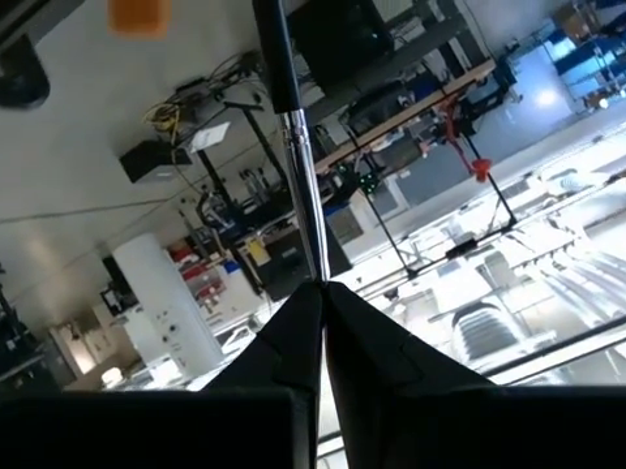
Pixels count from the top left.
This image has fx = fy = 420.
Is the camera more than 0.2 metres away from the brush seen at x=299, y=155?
no

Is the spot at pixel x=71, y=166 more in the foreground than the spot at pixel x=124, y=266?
yes

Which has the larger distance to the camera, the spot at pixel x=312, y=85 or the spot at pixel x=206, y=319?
the spot at pixel x=206, y=319

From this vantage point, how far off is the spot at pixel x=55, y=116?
2.07 metres

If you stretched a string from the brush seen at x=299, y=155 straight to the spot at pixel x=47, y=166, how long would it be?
2.95 metres

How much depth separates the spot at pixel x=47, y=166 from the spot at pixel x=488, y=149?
2.36 metres

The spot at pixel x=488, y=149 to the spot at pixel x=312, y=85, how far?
2.98 metres

